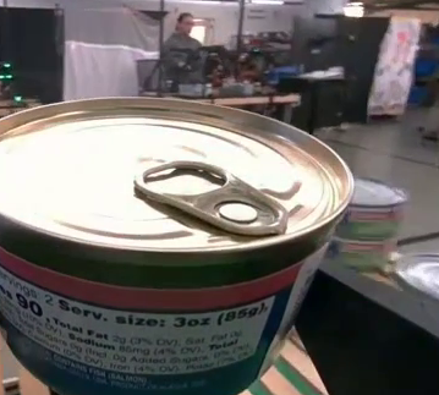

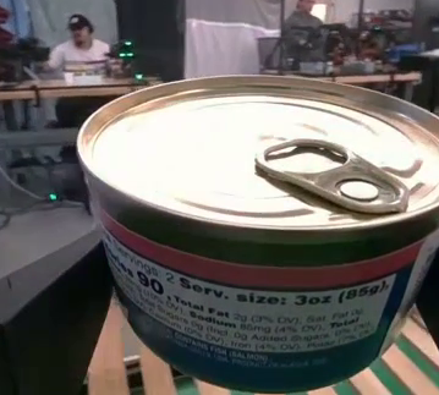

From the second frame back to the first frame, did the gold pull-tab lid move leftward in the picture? yes
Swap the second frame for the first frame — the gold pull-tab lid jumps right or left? left
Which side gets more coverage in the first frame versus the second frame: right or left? right
